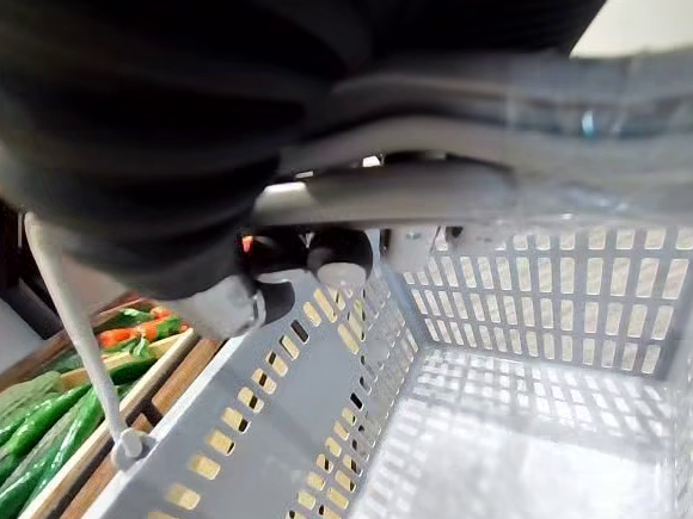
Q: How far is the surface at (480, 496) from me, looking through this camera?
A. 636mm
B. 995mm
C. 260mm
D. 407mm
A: C. 260mm
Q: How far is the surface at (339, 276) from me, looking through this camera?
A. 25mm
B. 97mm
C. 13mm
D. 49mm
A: B. 97mm
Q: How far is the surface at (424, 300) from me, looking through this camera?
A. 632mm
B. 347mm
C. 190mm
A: B. 347mm
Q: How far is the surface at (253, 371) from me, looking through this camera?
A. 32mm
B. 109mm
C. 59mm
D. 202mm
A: D. 202mm
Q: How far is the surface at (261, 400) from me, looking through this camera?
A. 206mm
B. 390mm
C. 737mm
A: A. 206mm
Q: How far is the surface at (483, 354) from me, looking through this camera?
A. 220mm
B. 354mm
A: B. 354mm
